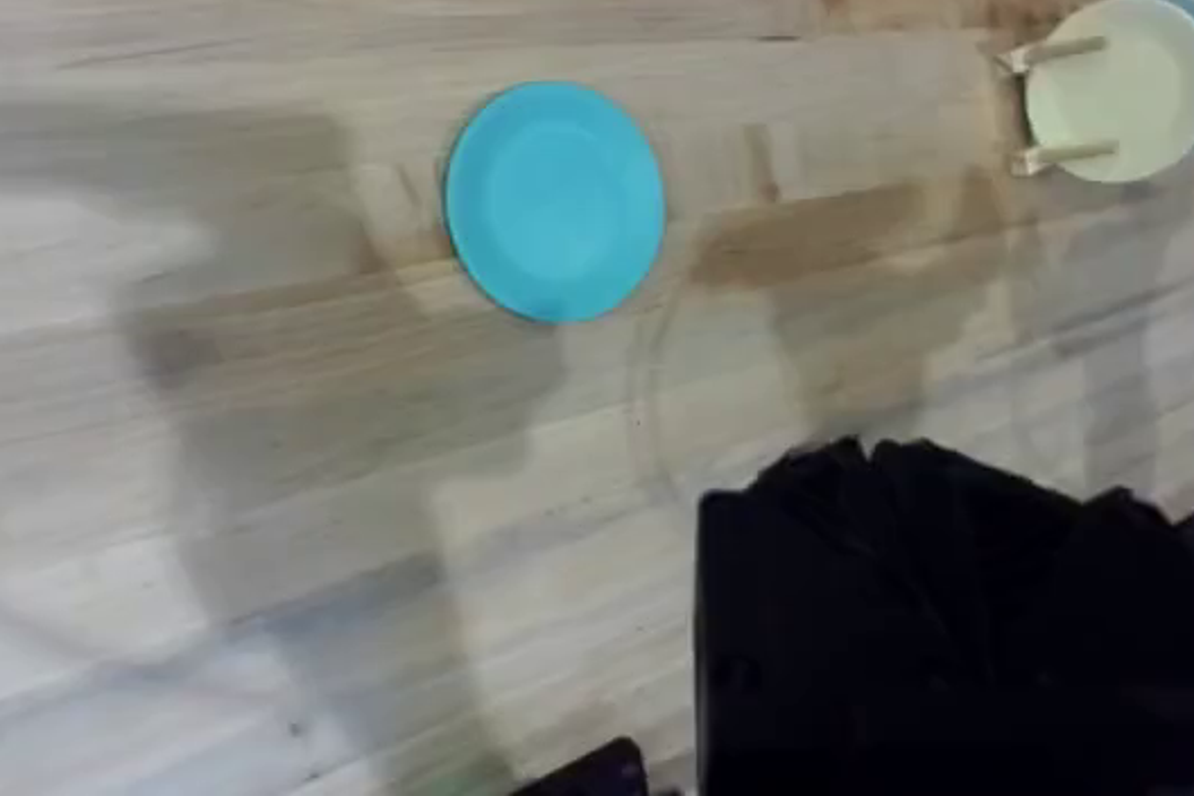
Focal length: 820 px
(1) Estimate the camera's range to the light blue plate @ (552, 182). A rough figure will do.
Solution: 40 cm.
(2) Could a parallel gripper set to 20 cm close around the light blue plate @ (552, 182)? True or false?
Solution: True.
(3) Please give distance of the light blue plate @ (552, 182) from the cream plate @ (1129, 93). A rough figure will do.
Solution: 38 cm.
